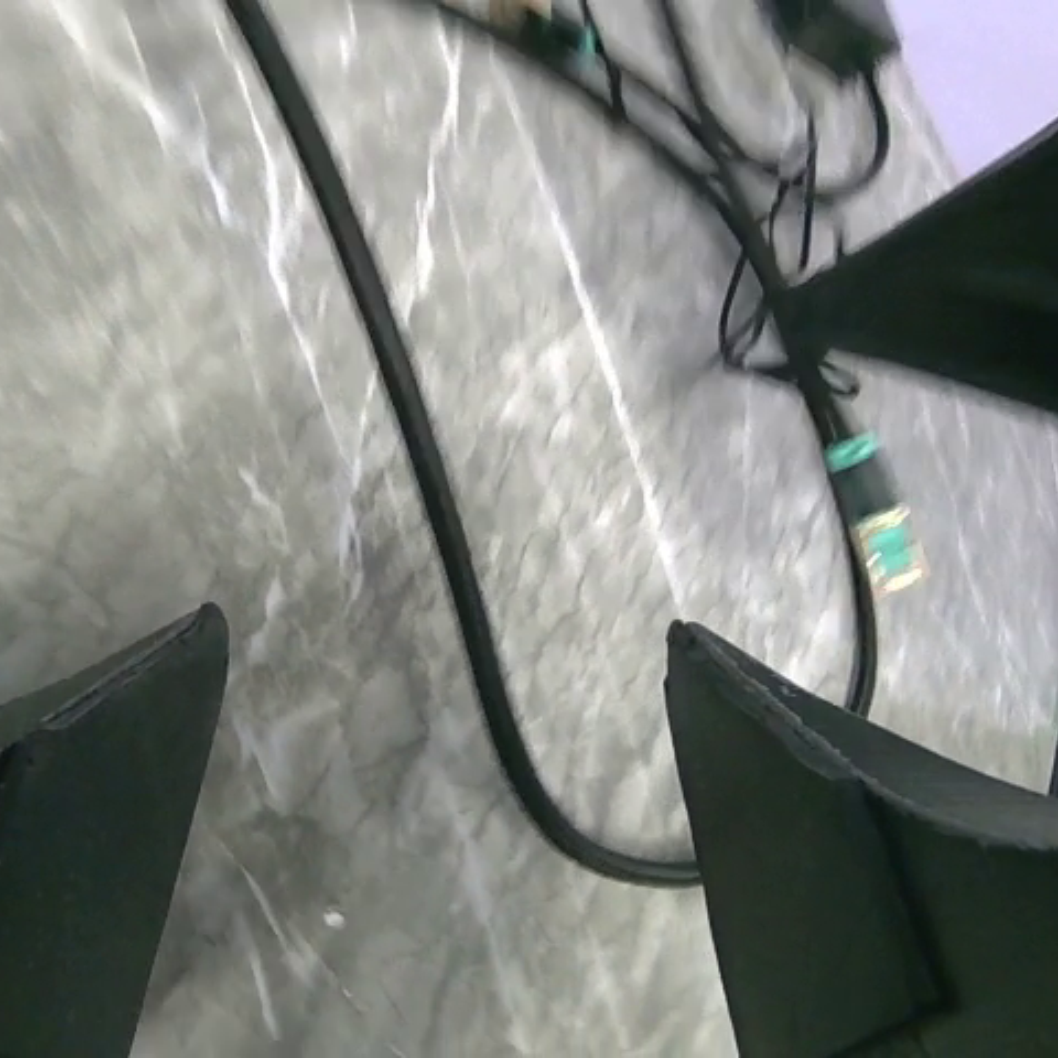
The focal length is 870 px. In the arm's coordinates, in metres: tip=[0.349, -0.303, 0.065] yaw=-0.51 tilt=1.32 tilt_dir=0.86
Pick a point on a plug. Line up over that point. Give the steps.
Plug: at (840, 34)
Where the gripper would land: (319, 678)
Error right in the picture ≈ 0.228 m
Error up in the picture ≈ 0.335 m
Picture right, in the arm's axes = (cos(yaw), sin(yaw)) = (cos(-0.51), sin(-0.51)) = (0.873, -0.488)
Picture up, in the arm's axes = (-sin(yaw), cos(yaw)) = (0.488, 0.873)
Move = error right × picture right + error up × picture up = 0.228 × (0.873, -0.488) + 0.335 × (0.488, 0.873) = (0.363, 0.181) m
New position = tip + move = (0.349, -0.303) + (0.363, 0.181) = (0.712, -0.122) m
Length of the move = √(0.363² + 0.181²) = 0.406 m
Lined up before moving (within 0.02 m)? 0.406 ≥ 0.02, so no
